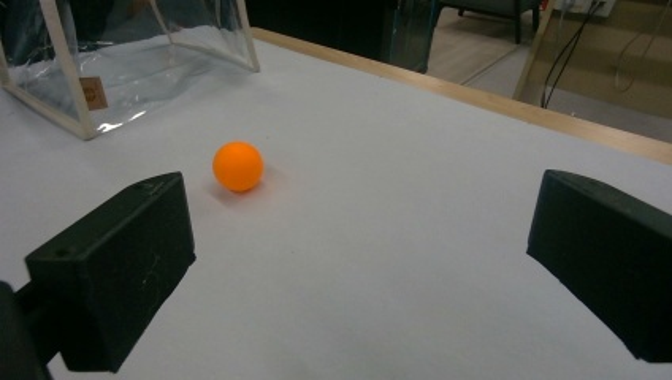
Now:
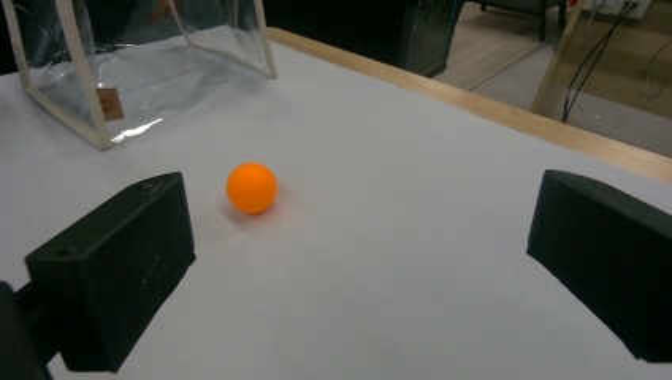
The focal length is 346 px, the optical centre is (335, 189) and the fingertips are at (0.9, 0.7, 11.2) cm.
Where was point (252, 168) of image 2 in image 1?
[238, 147]
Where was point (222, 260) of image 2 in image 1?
[211, 238]
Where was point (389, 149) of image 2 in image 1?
[373, 132]
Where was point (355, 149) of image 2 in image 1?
[340, 133]
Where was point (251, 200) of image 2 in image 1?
[237, 178]
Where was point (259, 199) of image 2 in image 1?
[246, 177]
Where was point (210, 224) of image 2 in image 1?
[198, 203]
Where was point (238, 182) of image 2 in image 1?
[224, 161]
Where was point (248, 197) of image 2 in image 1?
[234, 175]
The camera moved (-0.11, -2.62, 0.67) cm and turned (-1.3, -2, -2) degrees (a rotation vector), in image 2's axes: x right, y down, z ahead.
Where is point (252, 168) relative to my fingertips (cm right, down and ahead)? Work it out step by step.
Same point in image 1: (238, 147)
Lens distortion: small
Without the rotation = (238, 147) rotated by (1.3, 2, 2) degrees = (252, 136)
Parallax in y = 136 − 168 = -32 px
Pixels from centre = 136 − 189 = -53 px
Depth = (focal length × move down − pixels from centre × move ahead) / parallax = (346 × (-2.62) − (-53) × 0.67) / (-32) = (-906.52 − (-35.51)) / (-32) = -871.01 / (-32) = 27.2 cm
Right of the camera = (x − centre x) × depth / focal length = (252 − 335) × 27.2 / 346 = -6.5 cm
Down from the camera = (y − centre y) × depth / focal length = (168 − 189) × 27.2 / 346 = -1.7 cm
Offset = (right, down, depth) − fingertips = (-6.5, -1.7, 27.2) − (0.9, 0.7, 11.2) = (-7.4, -2.4, 16.0) cm
Between the fingers? no
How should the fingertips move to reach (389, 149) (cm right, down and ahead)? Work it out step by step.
Same point in image 1: (373, 132)
Lens distortion: small
Without the rotation = (373, 132) rotated by (1.3, 2, 2) degrees = (388, 125)
Parallax in y = 125 − 149 = -24 px
Pixels from centre = 125 − 189 = -64 px
Depth = (focal length × move down − pixels from centre × move ahead) / parallax = (346 × (-2.62) − (-64) × 0.67) / (-24) = (-906.52 − (-42.88)) / (-24) = -863.64 / (-24) = 36.0 cm
Right of the camera = (x − centre x) × depth / focal length = (389 − 335) × 36.0 / 346 = 5.6 cm
Down from the camera = (y − centre y) × depth / focal length = (149 − 189) × 36.0 / 346 = -4.2 cm
Offset = (right, down, depth) − fingertips = (5.6, -4.2, 36.0) − (0.9, 0.7, 11.2) = (4.7, -4.9, 24.8) cm
Between the fingers? no
